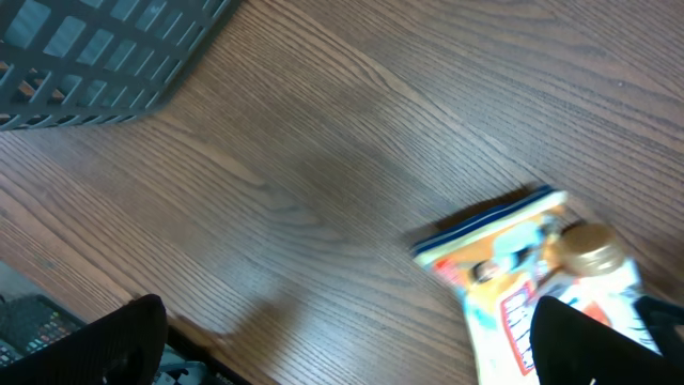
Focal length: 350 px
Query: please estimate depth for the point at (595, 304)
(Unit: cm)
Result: 31.9 cm
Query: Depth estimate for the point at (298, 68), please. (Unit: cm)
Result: 34.5 cm
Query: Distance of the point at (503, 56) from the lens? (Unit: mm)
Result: 324 mm
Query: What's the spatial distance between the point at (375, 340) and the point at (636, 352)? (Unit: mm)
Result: 334 mm
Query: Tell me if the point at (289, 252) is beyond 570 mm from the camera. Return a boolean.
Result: false
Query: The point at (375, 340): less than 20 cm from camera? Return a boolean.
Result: false
